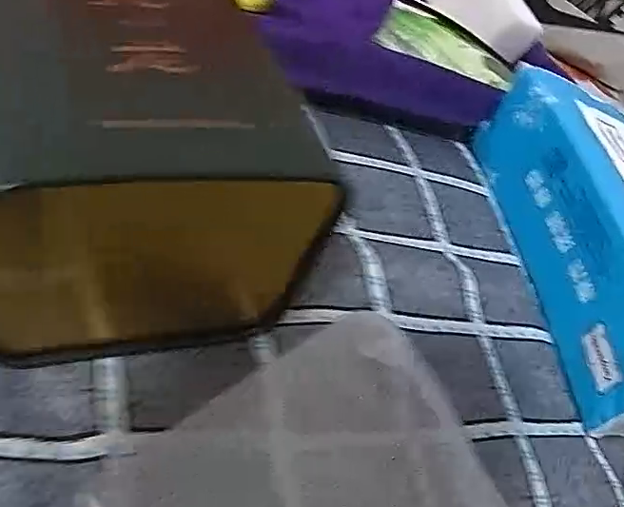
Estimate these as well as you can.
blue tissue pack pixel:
(613, 243)
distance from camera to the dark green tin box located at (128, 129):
10.7 cm
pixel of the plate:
not found
